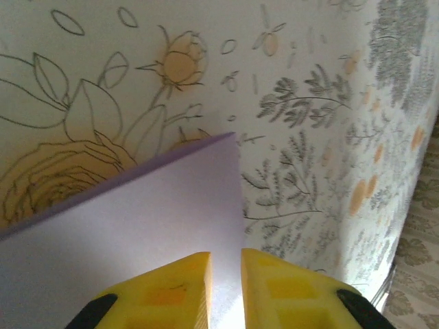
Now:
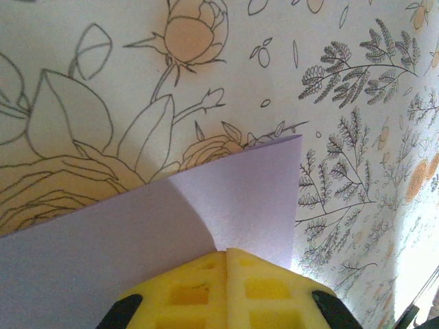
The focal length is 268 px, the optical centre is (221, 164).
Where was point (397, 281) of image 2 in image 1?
hidden
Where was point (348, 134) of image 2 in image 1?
[297, 150]
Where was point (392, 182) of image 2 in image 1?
[335, 196]
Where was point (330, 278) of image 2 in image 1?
hidden
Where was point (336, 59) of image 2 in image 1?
[286, 91]
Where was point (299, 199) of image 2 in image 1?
[257, 200]
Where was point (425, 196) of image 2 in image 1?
[366, 213]
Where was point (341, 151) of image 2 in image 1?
[291, 164]
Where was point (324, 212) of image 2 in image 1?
[278, 215]
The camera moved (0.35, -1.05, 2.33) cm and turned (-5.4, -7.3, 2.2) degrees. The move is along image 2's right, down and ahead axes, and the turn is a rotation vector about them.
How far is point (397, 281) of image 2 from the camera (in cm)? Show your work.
Match in image 1: hidden, so can't triangulate
Estimated depth ≈ 30.3 cm
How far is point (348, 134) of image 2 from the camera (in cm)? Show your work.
Match in image 1: (297, 150)
Lens distortion: small
Without the rotation = (297, 150) rotated by (5.4, 7.3, -2.2) degrees = (335, 119)
Parallax in y = 119 - 134 = -15 px
Pixels from centre = 119 - 164 = -45 px
Depth = (focal length · move down - pixels from centre · move ahead) / parallax = (268 · (-1.05) - (-45) · 2.33) / (-15) = (-281.4 - (-104.85)) / (-15) = -176.55 / (-15) = 11.8 cm
